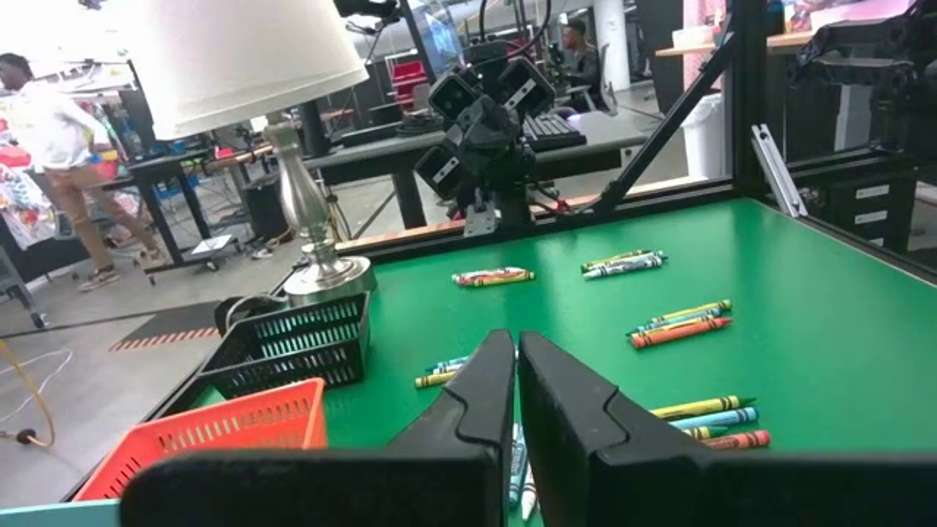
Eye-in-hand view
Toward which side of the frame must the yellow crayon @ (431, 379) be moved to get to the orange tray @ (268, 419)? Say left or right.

left

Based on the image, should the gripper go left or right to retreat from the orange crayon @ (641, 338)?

left

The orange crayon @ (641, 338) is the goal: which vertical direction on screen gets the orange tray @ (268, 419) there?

up

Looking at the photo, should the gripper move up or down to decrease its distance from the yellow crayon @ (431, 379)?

down

